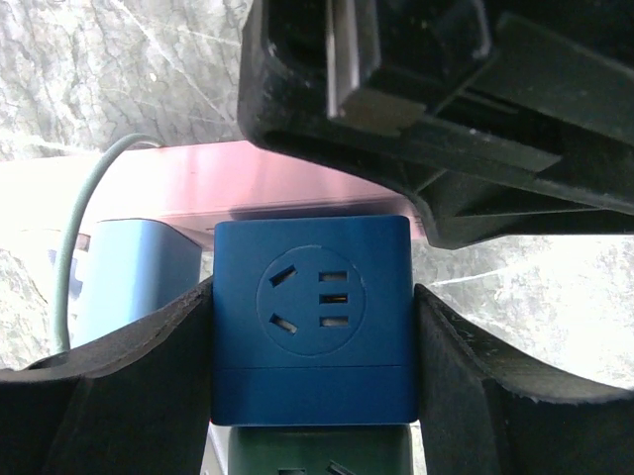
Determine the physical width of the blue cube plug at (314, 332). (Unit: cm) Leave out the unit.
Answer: 5.6
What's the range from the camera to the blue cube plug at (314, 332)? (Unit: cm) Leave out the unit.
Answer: 11.9
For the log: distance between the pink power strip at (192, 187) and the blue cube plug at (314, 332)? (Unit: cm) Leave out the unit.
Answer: 6.4
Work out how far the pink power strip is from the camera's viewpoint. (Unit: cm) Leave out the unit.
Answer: 14.1
